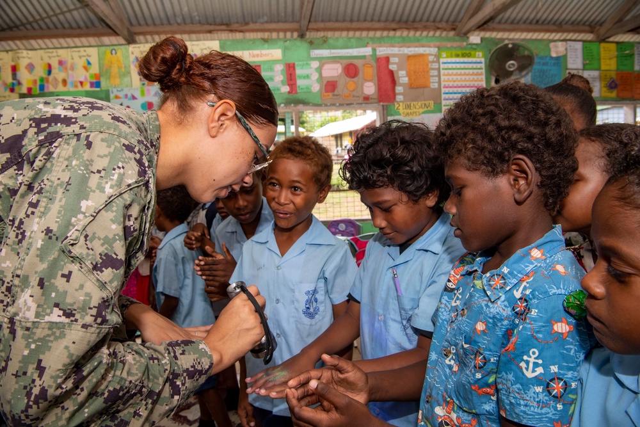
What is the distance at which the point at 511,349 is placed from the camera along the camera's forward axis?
1.03 meters

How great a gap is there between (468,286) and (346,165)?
2.72ft

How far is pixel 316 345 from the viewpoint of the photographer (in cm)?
179

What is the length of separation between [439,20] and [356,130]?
2037 mm

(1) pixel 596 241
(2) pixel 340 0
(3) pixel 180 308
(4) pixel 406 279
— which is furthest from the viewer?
(2) pixel 340 0

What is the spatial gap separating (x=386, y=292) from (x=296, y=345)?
0.65 meters

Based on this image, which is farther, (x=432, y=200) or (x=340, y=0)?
(x=340, y=0)

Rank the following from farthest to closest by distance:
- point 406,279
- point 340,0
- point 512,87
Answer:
point 340,0, point 406,279, point 512,87

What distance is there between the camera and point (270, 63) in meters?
5.76

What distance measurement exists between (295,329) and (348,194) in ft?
13.0

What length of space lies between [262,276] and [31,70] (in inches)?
219

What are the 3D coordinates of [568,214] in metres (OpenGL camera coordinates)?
(0.87, 0.00, -1.41)

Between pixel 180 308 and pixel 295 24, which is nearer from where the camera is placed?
pixel 180 308

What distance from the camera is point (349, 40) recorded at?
5812mm

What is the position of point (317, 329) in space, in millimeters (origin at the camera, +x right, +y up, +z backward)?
(-12, -597, -2080)

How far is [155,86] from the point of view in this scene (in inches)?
218

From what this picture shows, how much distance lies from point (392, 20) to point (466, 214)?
5387 mm

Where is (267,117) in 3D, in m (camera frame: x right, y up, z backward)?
(-0.20, 0.36, -1.52)

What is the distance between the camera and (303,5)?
5031 millimetres

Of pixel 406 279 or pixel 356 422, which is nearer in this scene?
pixel 356 422

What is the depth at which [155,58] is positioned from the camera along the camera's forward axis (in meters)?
1.37

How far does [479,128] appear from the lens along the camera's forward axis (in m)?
1.20

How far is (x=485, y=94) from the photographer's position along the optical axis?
1239mm
